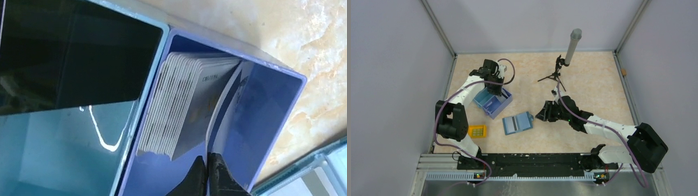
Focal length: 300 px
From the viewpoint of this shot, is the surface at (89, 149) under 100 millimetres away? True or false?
False
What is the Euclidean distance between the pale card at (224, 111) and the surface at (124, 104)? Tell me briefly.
About 79 millimetres apart.
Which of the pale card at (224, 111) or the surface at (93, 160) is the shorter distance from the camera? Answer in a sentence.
The pale card at (224, 111) is closer to the camera.
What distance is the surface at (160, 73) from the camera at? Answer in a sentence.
I'd say 143 millimetres.
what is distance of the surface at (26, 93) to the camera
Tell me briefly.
Looks like 134 millimetres.
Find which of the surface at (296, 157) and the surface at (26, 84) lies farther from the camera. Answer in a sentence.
The surface at (296, 157) is farther.
